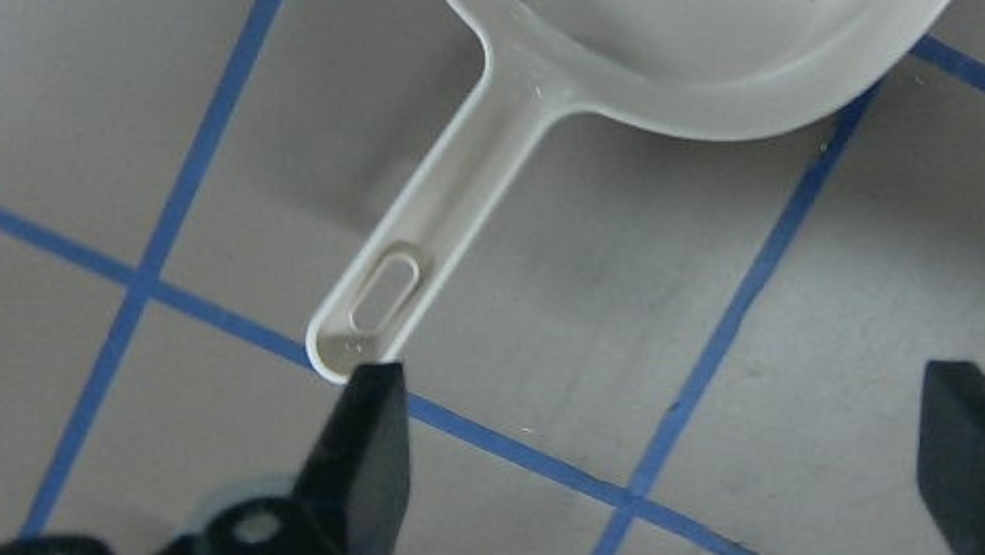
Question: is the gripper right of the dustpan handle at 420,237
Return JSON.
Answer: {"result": true}

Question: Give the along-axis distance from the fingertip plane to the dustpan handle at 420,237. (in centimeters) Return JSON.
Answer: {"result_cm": 18.6}

